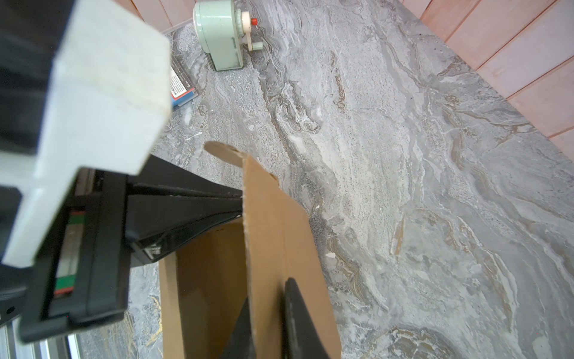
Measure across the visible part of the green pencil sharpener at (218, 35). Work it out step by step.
Actual size ≈ 8.2 cm
Endpoints: (199, 40), (251, 27)
Size in pixels = √((251 - 199)² + (40 - 27)²) = 54 px
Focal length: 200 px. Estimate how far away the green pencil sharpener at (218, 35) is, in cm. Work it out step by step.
Distance = focal length · actual size / size in pixels = 200 · 8.2 / 54 = 30.4 cm
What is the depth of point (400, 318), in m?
0.247
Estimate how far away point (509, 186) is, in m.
0.285
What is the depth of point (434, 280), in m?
0.256
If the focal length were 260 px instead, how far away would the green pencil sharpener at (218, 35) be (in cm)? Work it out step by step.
Distance = focal length · actual size / size in pixels = 260 · 8.2 / 54 = 39.5 cm
